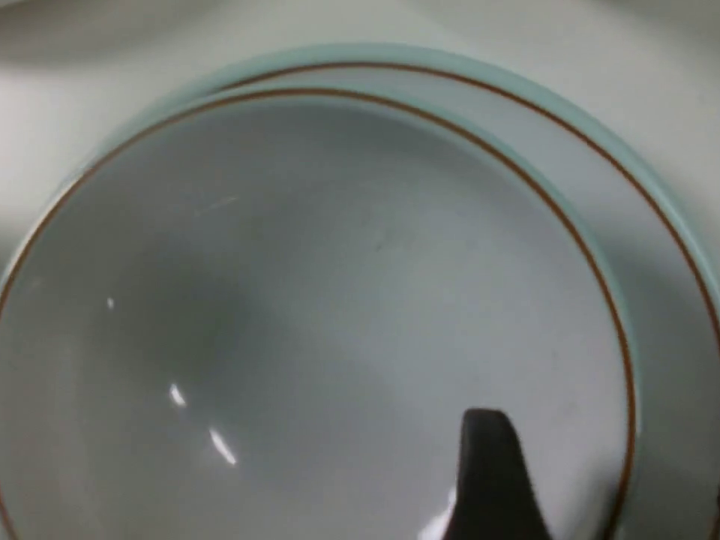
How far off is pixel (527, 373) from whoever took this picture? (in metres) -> Close to 0.166 metres.
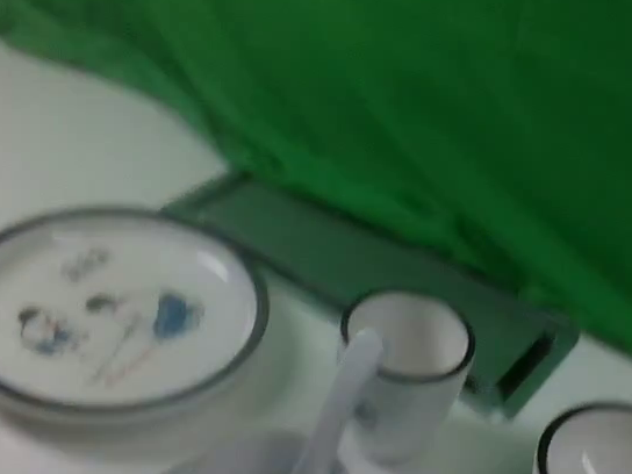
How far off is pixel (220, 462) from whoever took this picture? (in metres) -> Close to 0.495 metres.
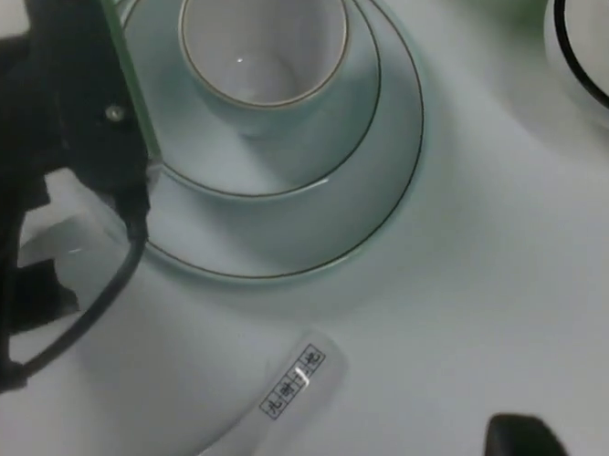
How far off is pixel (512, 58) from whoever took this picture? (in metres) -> Close to 0.469 metres.
